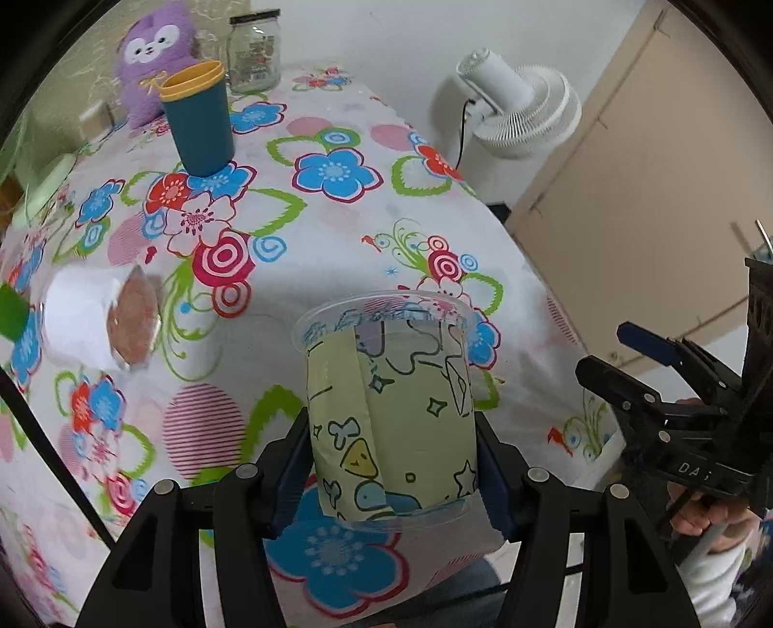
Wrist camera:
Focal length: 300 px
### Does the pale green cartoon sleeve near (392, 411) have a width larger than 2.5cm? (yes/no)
yes

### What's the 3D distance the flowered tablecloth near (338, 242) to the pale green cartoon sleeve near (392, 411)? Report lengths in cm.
16.1cm

